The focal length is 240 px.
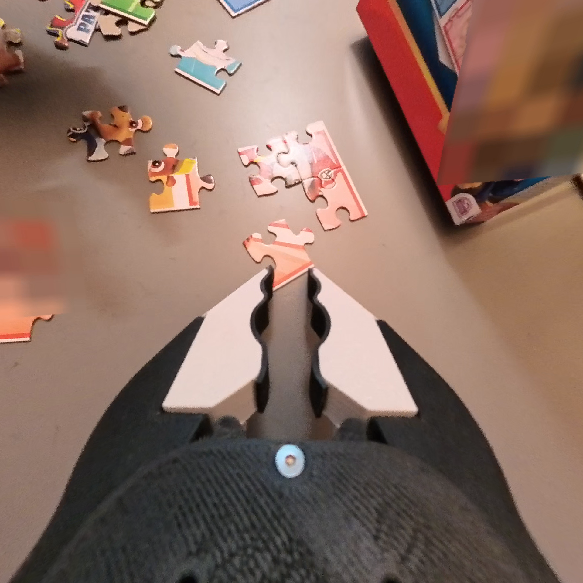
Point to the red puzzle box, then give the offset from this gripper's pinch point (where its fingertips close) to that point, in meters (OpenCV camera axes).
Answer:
[407, 79], offset (0.075, -0.124, 0.007)

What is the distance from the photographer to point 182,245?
0.526 feet

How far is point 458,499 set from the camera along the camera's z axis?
0.147 feet

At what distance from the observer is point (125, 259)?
0.157 metres

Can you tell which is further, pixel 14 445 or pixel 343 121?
pixel 343 121

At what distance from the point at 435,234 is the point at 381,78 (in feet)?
0.428

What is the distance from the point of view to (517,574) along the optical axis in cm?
3.7

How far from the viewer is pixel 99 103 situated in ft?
0.575

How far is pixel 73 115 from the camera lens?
17.3 cm

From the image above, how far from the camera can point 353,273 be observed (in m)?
0.162

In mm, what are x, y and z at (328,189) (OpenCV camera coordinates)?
(26, -72, 171)

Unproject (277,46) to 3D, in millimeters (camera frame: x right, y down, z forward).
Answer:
(-11, -191, 191)

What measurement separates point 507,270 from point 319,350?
16.6 cm

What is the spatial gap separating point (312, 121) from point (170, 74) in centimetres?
11.2

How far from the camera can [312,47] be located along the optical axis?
0.629ft

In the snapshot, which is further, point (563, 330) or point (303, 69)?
point (303, 69)

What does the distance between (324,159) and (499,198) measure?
108 millimetres

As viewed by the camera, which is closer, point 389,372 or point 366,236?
point 389,372
